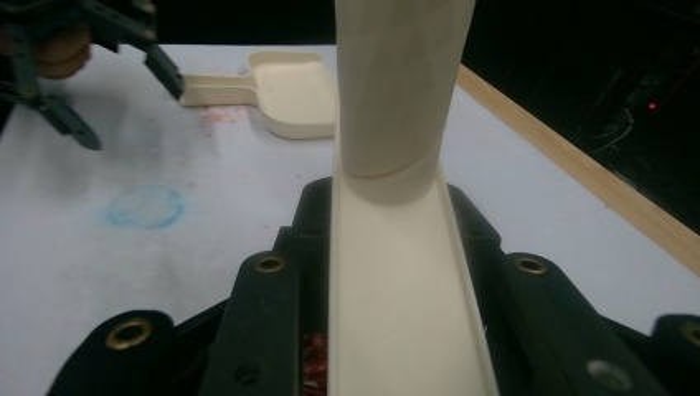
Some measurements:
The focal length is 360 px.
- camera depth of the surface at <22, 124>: 30 centimetres.
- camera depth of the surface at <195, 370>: 6 centimetres.
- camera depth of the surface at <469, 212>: 9 centimetres.
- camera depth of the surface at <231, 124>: 35 centimetres.
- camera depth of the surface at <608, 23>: 127 centimetres.
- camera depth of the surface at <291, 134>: 34 centimetres.
